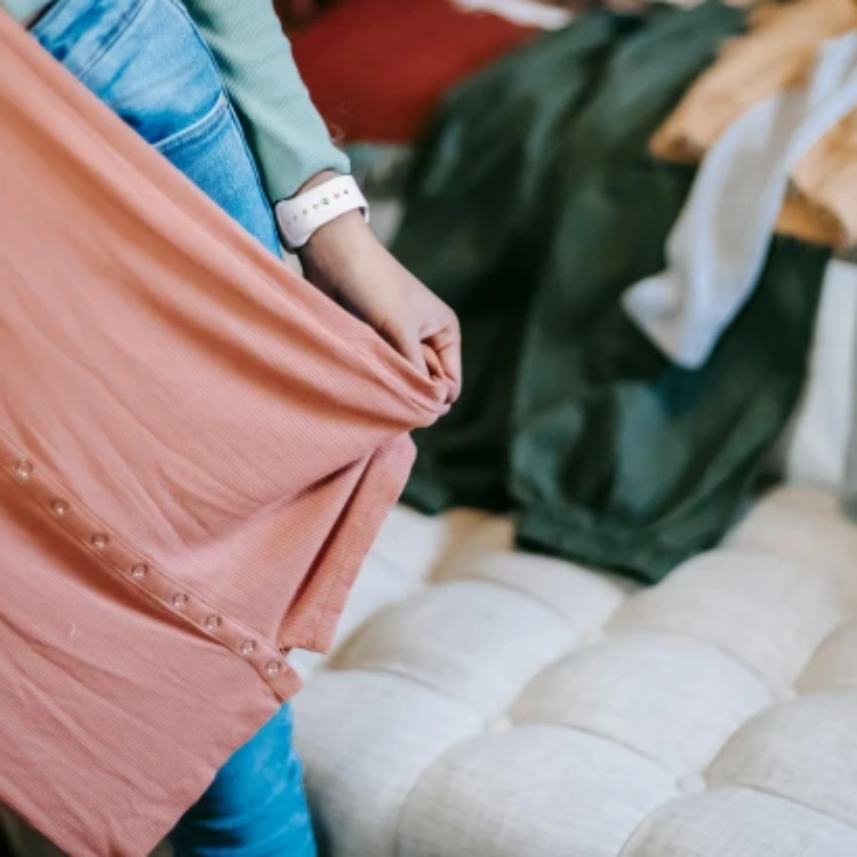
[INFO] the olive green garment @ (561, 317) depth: 2.15 m.
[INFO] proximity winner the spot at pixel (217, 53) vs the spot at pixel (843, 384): The spot at pixel (217, 53).
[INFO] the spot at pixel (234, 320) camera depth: 1.39 m.
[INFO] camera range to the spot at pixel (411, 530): 2.09 m.
